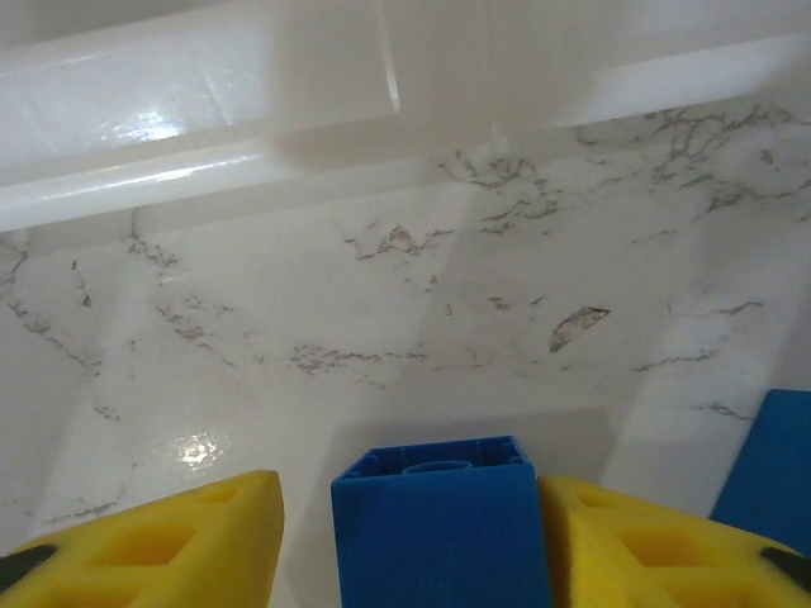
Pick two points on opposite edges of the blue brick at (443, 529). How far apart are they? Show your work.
True span ≈ 3.1 cm
Edges: (336, 539), (542, 520)
Span in pixels = √((542 - 336)² + (539 - 520)²) = 207 px
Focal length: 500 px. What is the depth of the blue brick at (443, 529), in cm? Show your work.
Depth = focal length · true span / span in pixels = 500 · 3.1 / 207 = 7.5 cm
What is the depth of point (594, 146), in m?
0.110
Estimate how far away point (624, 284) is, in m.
0.106
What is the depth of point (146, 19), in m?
0.125
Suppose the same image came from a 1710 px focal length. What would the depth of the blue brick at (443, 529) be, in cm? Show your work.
Depth = focal length · true span / span in pixels = 1710 · 3.1 / 207 = 25.6 cm
